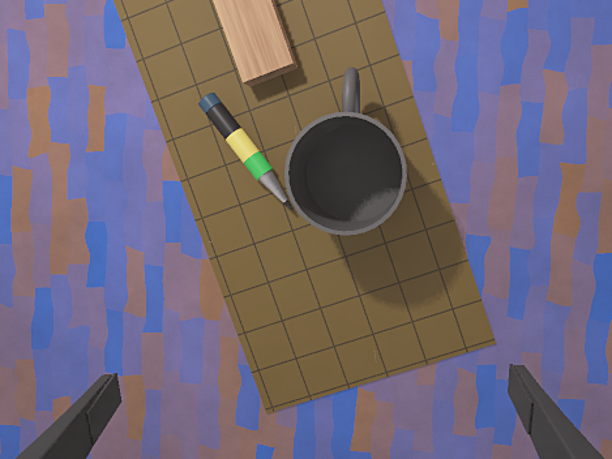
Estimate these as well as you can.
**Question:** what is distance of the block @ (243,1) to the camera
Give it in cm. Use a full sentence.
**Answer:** Measured from the camera, the block @ (243,1) is 46.7 cm away.

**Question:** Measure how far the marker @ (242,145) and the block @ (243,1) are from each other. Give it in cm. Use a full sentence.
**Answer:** The direct distance between the marker @ (242,145) and the block @ (243,1) works out to 11.4 cm.

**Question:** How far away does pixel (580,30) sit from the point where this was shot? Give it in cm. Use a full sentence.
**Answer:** The depth of pixel (580,30) is 45.0 cm.

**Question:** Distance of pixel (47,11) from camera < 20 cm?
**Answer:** no

